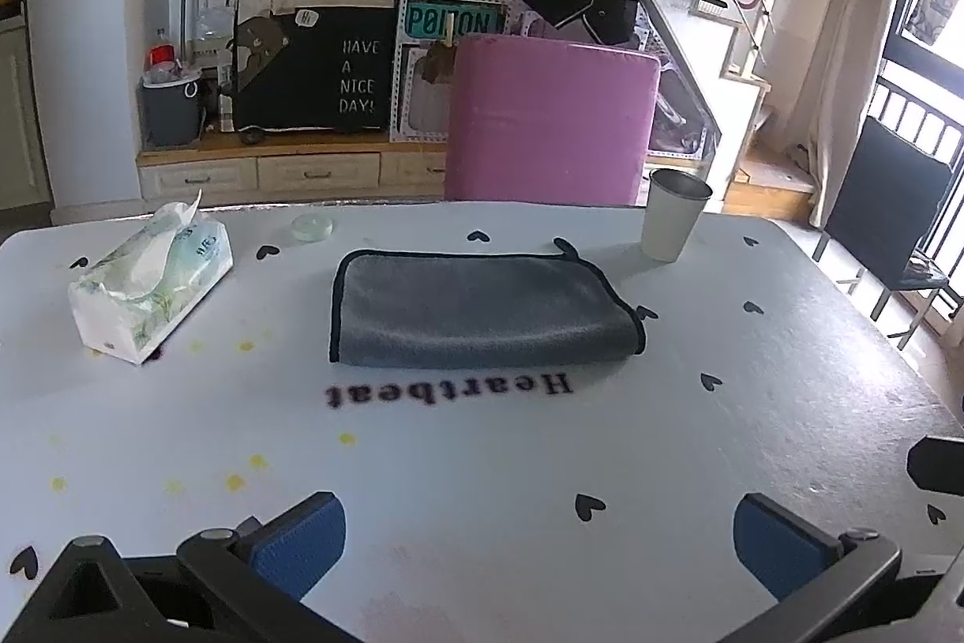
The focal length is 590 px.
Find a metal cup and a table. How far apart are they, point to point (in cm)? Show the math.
Metal cup: at (674, 216), depth ≈ 70.7 cm
Table: at (778, 417), depth ≈ 56.7 cm
Difference across the image ≈ 25.0 cm
Depth difference = 70.7 - 56.7 = 14.0 cm
Straight-line distance = √(difference across the image² + depth difference²) = √(25.0² + 14.0²) = 28.7 cm
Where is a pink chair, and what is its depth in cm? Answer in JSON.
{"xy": [549, 121], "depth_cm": 197.6}
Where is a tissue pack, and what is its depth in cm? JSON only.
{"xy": [151, 291], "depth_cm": 45.3}
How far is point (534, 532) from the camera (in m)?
0.425
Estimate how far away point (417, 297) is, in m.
0.592
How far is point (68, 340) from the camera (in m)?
0.461
